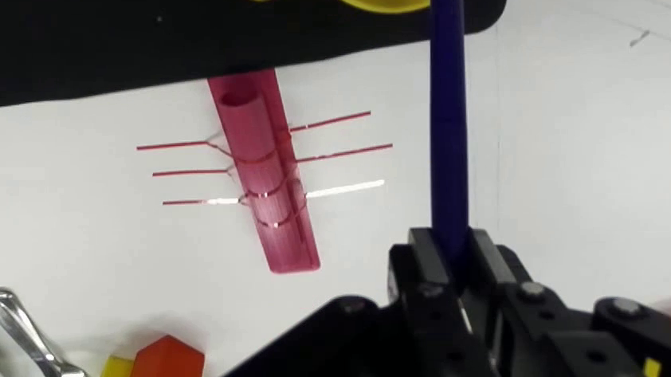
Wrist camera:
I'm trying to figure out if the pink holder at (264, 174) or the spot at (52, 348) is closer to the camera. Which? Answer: the pink holder at (264, 174)
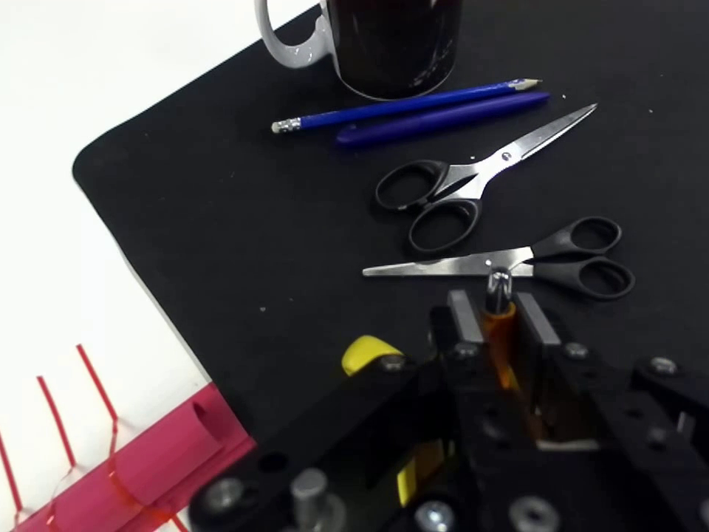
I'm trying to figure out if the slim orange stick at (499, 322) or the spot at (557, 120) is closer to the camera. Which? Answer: the slim orange stick at (499, 322)
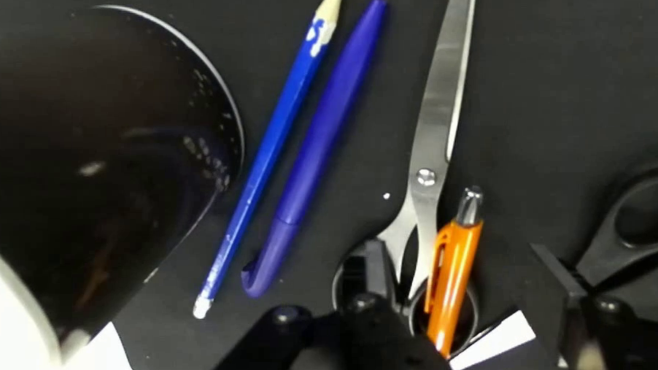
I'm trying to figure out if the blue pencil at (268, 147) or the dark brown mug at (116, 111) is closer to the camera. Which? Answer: the dark brown mug
